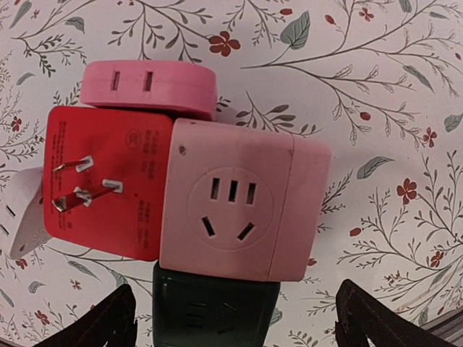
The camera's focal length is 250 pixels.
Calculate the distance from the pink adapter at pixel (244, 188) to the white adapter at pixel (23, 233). Roughly 105 millimeters.
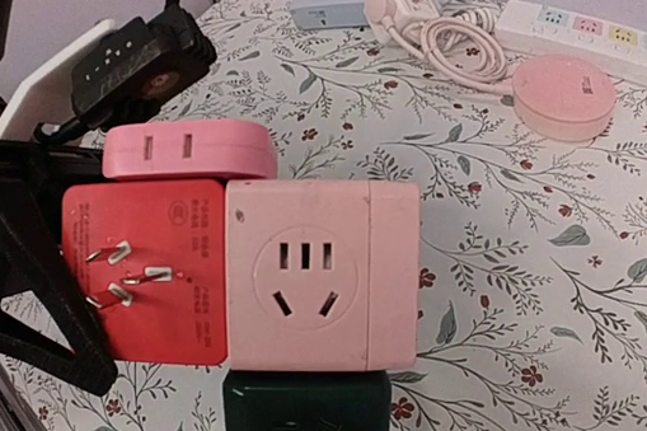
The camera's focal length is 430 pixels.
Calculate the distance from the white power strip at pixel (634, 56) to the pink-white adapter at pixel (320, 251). Roughly 439 millimeters.
